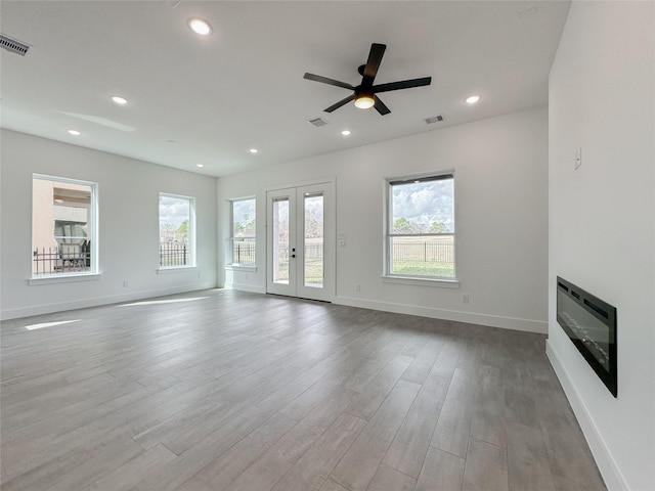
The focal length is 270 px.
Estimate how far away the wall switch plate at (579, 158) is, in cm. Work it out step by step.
Edge pixels: (579, 147), (577, 169)
True size ≈ 14.8 cm
Apparent size = √((579 - 577)² + (169 - 147)²) = 22 px
Distance from the camera = focal length × true size / apparent size = 270 × 14.8 / 22 = 181.6 cm
